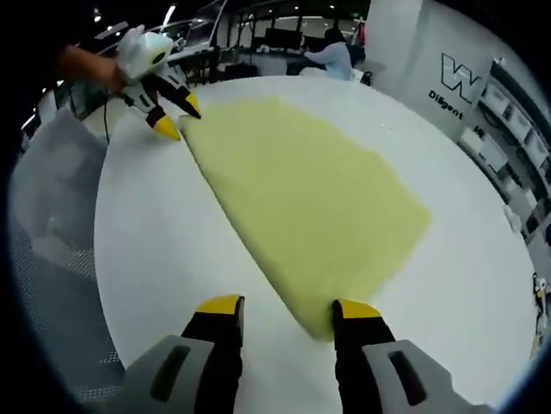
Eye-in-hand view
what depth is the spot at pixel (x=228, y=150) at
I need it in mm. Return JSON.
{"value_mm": 212}
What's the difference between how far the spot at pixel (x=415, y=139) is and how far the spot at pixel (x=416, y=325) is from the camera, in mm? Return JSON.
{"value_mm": 256}
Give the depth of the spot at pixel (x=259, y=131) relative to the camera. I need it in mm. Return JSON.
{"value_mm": 245}
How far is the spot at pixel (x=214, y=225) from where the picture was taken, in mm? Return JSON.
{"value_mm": 152}
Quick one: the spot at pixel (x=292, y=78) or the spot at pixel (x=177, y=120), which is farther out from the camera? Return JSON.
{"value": "spot at pixel (x=292, y=78)"}
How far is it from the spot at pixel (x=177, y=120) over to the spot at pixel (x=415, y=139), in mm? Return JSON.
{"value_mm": 566}
